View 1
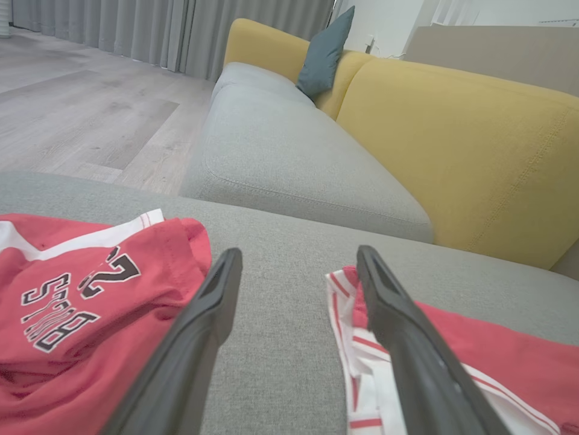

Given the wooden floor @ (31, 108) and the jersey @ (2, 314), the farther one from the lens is the wooden floor.
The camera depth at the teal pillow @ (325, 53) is 66.3 inches.
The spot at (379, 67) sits 49.8 inches from the camera.
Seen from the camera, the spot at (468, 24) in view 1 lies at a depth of 61.0 inches.
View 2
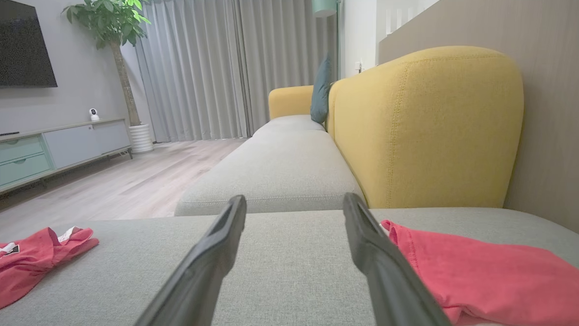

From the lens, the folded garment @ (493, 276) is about 9.0 inches away.
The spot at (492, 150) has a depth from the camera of 20.6 inches.
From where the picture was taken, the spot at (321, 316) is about 9.1 inches away.
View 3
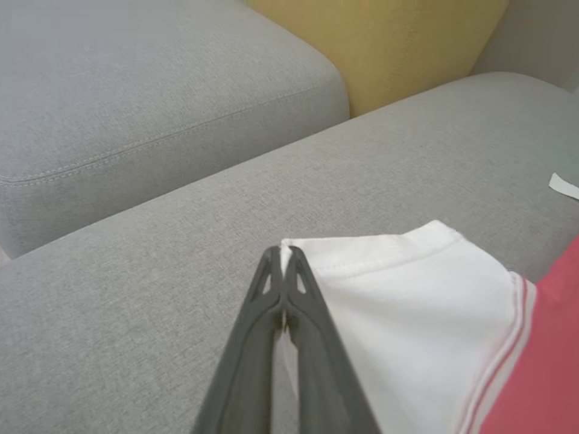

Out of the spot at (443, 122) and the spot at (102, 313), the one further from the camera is the spot at (443, 122).
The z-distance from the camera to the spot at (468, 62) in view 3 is 24.5 inches.
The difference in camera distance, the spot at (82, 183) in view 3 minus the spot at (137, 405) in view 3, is 6.9 inches.
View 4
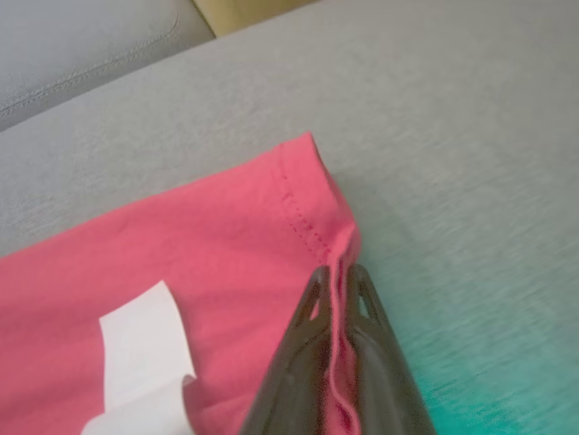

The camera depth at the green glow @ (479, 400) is 3.3 inches.
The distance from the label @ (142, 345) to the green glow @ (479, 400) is 4.1 inches.
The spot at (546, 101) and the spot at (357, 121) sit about 3.5 inches from each other.
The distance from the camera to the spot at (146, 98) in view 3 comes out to 14.5 inches.
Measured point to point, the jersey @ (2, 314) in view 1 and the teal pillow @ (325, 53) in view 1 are 72.8 inches apart.
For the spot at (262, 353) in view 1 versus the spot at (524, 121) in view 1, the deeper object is the spot at (524, 121) in view 1.
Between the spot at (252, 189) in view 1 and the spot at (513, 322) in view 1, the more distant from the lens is the spot at (252, 189) in view 1.
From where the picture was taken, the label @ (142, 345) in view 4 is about 4.4 inches away.
